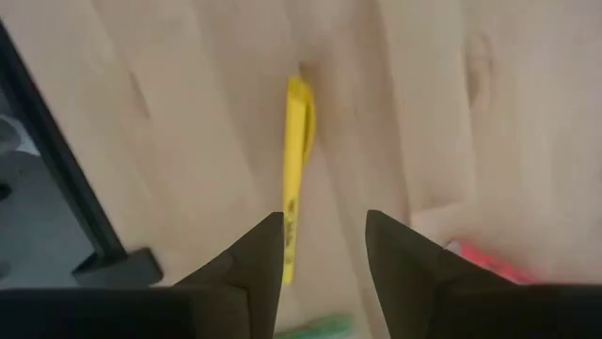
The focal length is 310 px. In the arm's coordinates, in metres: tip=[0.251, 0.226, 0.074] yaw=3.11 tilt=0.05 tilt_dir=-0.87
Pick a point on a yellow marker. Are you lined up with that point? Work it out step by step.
Yellow marker: at (296, 161)
Going straight down, the gripper lands at: (320, 157)
Offset right in the image ≈ -0.015 m
Offset up in the image ≈ 0.001 m
Image right, in the arm's axes = (cos(yaw), sin(yaw)) = (cos(3.11), sin(3.11)) = (-1.000, 0.032)
Image up, in the arm's axes = (-sin(yaw), cos(yaw)) = (-0.032, -1.000)
Move = offset right × image right + offset up × image up = -0.015 × (-1.000, 0.032) + 0.001 × (-0.032, -1.000) = (0.015, -0.001) m
New position = tip + move = (0.251, 0.226) + (0.015, -0.001) = (0.266, 0.225) m
Length of the move = √(0.015² + (-0.001)²) = 0.015 m
Lined up (within 0.02 m)? 0.015 < 0.02, so yes
